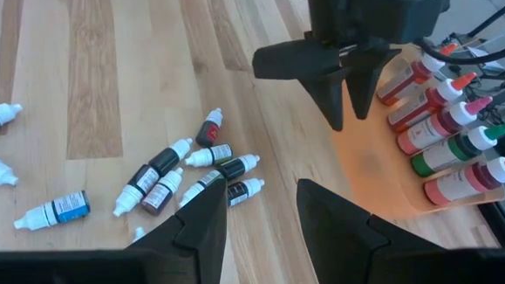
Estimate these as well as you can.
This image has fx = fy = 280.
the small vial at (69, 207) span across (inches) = 0.7
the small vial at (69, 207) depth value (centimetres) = 21.2
